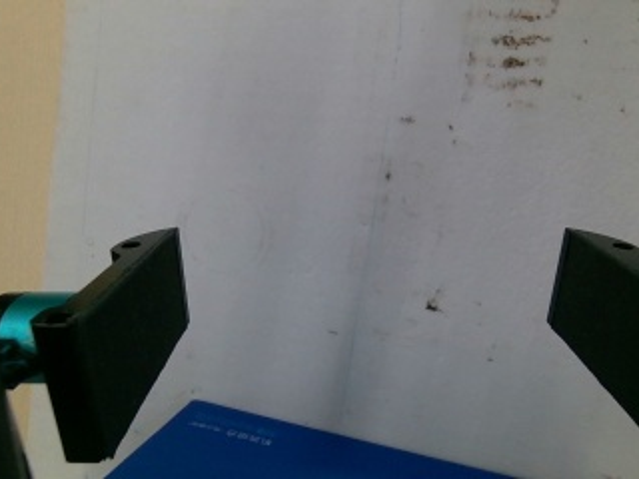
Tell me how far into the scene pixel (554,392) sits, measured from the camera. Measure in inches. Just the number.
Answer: 9.0
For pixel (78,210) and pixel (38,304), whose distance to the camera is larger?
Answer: pixel (78,210)
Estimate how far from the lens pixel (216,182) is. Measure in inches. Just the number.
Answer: 10.1
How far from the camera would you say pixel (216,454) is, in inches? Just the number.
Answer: 8.7
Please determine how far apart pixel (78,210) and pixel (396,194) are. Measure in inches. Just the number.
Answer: 7.8
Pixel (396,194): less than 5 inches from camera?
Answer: nope
